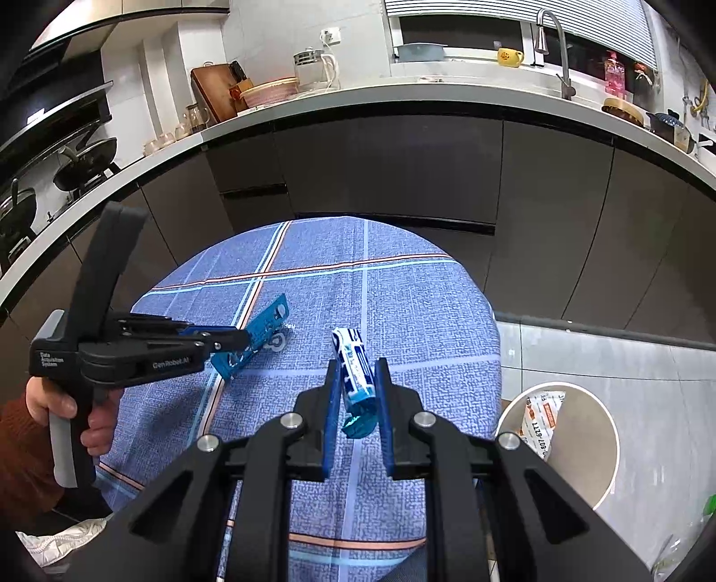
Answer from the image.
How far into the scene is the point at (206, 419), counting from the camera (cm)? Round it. 22 centimetres from the camera.
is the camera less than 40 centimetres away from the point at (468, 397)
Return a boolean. true
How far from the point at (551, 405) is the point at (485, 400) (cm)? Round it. Roughly 18 centimetres in a straight line.
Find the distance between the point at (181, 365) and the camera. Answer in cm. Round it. The depth is 13 centimetres.
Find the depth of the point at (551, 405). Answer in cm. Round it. 28 centimetres.
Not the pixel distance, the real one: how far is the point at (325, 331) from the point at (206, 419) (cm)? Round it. 16 centimetres
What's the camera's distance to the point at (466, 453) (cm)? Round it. 6 centimetres from the camera.
